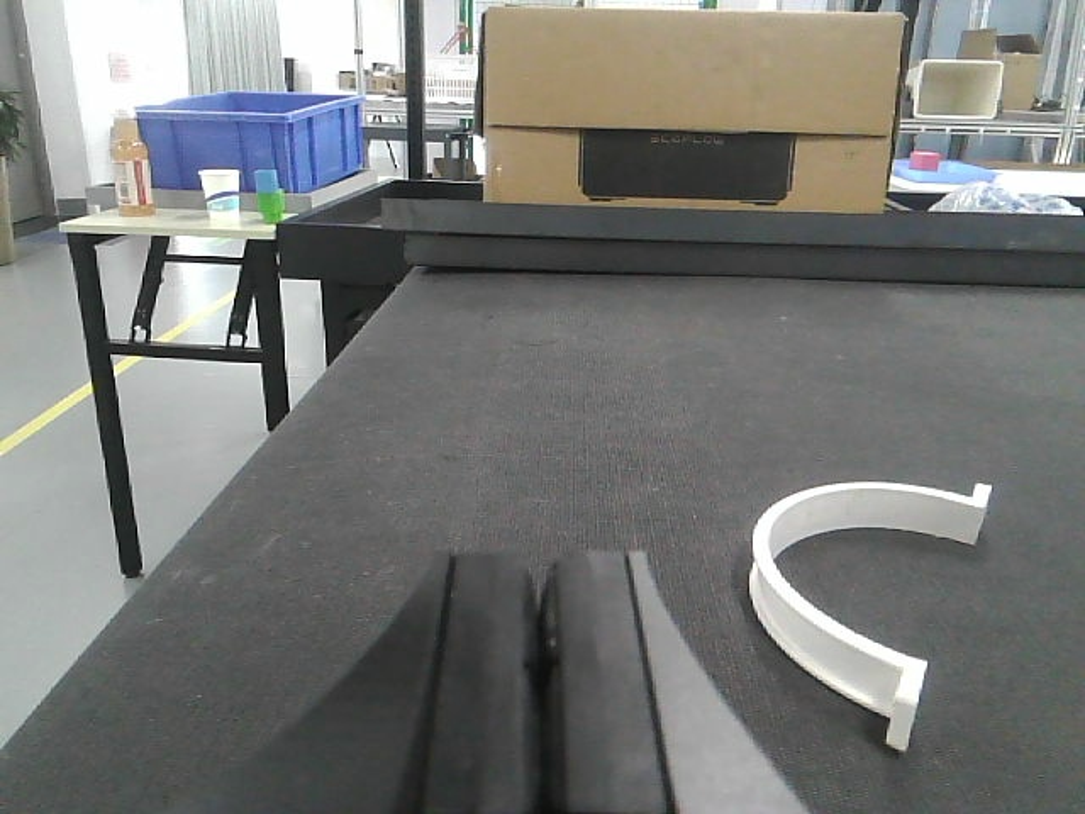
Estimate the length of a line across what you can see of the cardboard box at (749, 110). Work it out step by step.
Real span ≈ 45.2 cm
Edge pixels: (484, 105), (894, 113)
Apparent span = √((894 − 484)² + (113 − 105)²) = 410 px
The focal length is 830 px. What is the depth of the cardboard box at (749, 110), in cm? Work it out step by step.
Distance from the camera = focal length × real span ÷ apparent span = 830 × 45.2 ÷ 410 = 91.5 cm
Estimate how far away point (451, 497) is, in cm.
46.5
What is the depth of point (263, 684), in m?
0.33
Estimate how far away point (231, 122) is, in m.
1.48
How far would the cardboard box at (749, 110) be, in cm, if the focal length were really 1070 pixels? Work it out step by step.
Distance from the camera = focal length × real span ÷ apparent span = 1070 × 45.2 ÷ 410 = 118.0 cm
